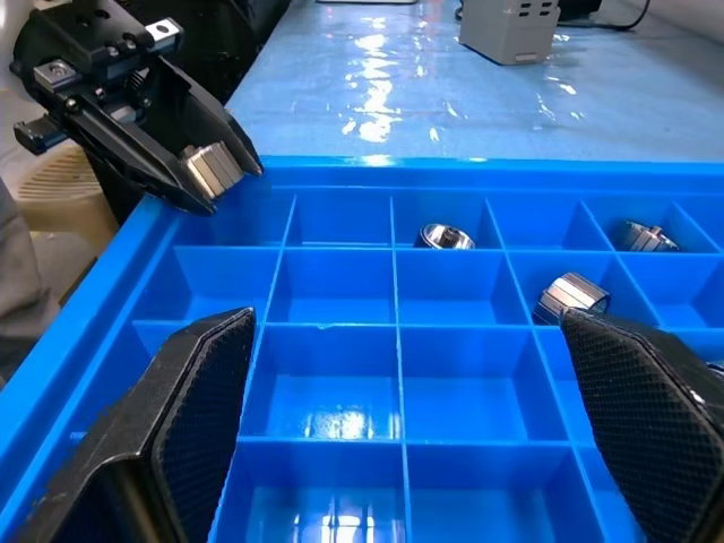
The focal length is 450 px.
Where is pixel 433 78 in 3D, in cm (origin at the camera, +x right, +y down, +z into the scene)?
(9.1, -22.8, 51.8)

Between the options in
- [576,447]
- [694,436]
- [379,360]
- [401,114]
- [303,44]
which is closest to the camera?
[694,436]

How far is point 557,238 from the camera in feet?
0.818

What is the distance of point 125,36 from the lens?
7.52 inches

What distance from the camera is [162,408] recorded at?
0.061m

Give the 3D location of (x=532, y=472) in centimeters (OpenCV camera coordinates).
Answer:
(5.9, 6.7, 14.9)

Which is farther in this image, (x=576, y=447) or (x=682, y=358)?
(x=576, y=447)

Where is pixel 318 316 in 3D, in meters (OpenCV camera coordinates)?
(-0.019, 0.021, 0.219)

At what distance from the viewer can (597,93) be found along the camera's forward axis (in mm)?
483

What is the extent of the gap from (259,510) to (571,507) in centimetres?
10.3

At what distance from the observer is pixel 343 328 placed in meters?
0.177

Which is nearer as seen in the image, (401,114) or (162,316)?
(162,316)

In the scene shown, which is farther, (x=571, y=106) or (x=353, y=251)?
(x=571, y=106)

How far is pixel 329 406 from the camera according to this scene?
18.8 centimetres

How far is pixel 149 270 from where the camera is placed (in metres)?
0.187

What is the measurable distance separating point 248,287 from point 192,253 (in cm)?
3.0

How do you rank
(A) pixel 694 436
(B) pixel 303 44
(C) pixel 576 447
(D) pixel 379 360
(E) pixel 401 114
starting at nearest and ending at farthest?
(A) pixel 694 436 → (C) pixel 576 447 → (D) pixel 379 360 → (E) pixel 401 114 → (B) pixel 303 44

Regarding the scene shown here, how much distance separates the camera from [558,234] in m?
0.248

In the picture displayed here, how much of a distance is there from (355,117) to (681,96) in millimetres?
359

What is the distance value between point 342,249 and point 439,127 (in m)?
0.257

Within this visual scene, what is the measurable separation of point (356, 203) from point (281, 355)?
0.319ft

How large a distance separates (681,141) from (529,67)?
225 mm

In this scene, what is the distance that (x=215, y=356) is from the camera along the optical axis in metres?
0.077
